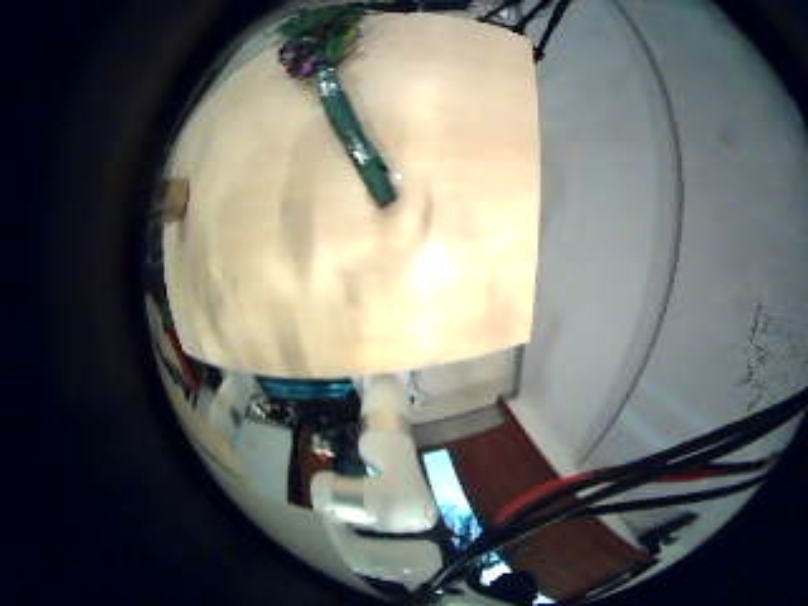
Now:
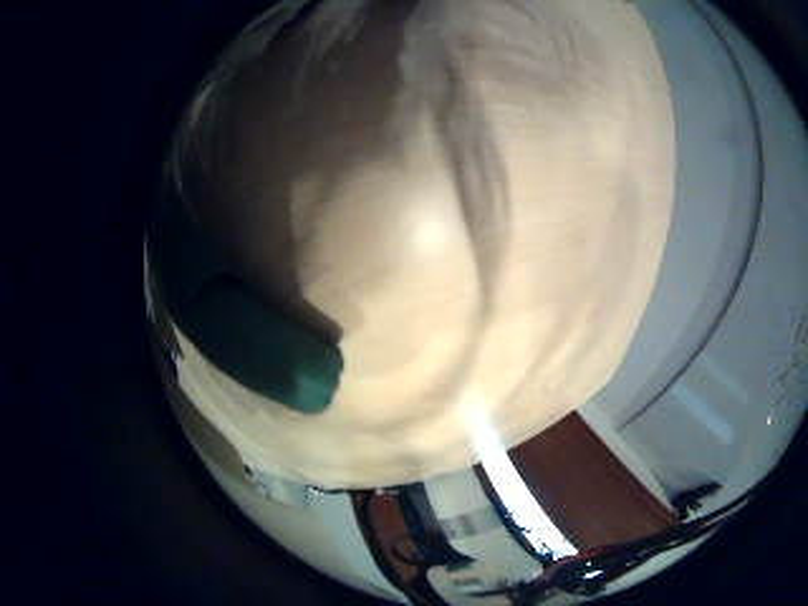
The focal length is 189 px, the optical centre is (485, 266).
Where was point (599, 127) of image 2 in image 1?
[471, 171]
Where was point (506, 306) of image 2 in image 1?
[437, 210]
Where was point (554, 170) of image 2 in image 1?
[454, 180]
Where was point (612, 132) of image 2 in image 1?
[477, 173]
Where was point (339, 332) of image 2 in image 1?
[398, 200]
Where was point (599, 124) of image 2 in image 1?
[472, 171]
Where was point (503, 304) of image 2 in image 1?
[437, 209]
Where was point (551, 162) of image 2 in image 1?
[453, 178]
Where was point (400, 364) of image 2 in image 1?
[406, 215]
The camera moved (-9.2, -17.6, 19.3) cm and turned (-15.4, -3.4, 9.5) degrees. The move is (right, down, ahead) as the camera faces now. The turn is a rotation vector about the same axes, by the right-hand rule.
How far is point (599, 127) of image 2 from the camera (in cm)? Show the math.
Match in image 1: (471, 171)
Lens distortion: too large to triangulate
Depth by eye ≈ 6.4 cm
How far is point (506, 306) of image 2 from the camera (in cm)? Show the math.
Match in image 1: (437, 210)
Lens distortion: small
Without the rotation = (437, 210) rotated by (15.4, 3.4, -9.5) degrees = (430, 159)
Parallax in y = 159 - 306 = -147 px
Pixels from centre = 159 - 266 = -107 px
Depth = (focal length × move down - pixels from centre × move ahead) / parallax = (189 × (-17.6) - (-107) × 19.3) / (-147) = (-3326.4 - (-2065.1)) / (-147) = -1261.3 / (-147) = 8.6 cm
